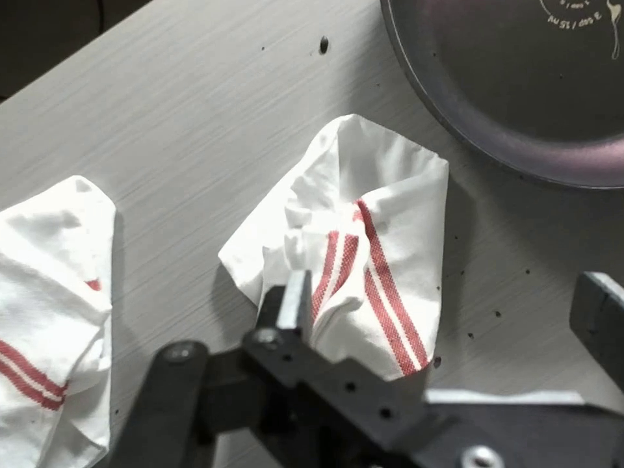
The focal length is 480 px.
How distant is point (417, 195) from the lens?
1.149 ft

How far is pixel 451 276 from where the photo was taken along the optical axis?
37.6 centimetres

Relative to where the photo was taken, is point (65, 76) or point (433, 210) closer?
point (433, 210)

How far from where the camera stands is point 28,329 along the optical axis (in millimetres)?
378

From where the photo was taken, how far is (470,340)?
1.246 feet

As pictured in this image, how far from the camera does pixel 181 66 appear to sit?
1.250 ft

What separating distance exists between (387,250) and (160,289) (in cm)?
18.6

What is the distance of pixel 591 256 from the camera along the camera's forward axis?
0.368m

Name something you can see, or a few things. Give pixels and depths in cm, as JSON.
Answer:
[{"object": "frying pan", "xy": [571, 104], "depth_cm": 35.0}, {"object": "crumpled red-striped towel", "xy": [402, 247], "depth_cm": 35.1}, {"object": "loosely folded red-striped towel", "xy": [0, 293], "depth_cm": 38.2}, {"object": "grey countertop", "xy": [149, 117], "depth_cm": 38.6}]

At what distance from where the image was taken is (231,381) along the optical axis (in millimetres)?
109

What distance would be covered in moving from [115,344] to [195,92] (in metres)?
0.212

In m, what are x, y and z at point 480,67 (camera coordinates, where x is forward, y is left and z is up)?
(0.353, -0.127, 0.126)

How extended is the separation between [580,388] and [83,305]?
39.7cm

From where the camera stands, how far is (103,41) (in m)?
0.386

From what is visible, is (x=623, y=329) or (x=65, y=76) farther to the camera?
(x=65, y=76)

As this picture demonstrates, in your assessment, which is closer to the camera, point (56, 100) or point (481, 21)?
point (481, 21)

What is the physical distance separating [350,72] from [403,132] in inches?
2.47

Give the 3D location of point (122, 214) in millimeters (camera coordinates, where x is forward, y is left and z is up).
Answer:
(393, 150, 15)
